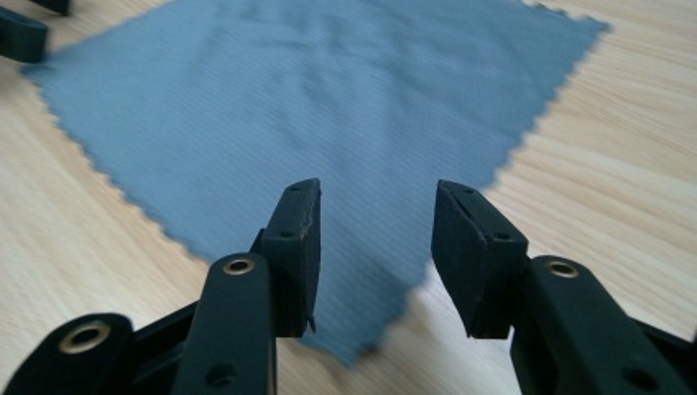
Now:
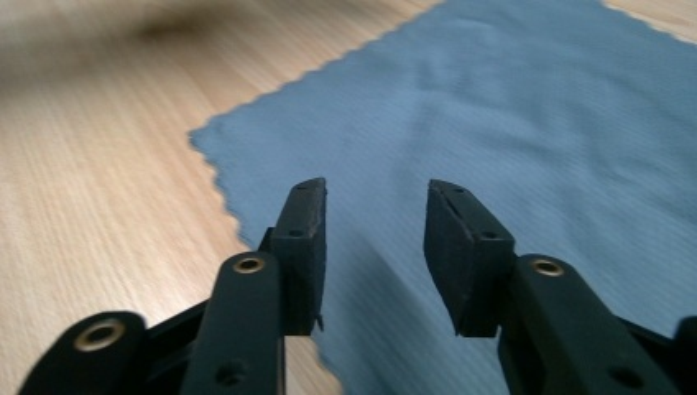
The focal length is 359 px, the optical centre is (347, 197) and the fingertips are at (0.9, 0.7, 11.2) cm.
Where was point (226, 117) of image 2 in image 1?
[61, 56]
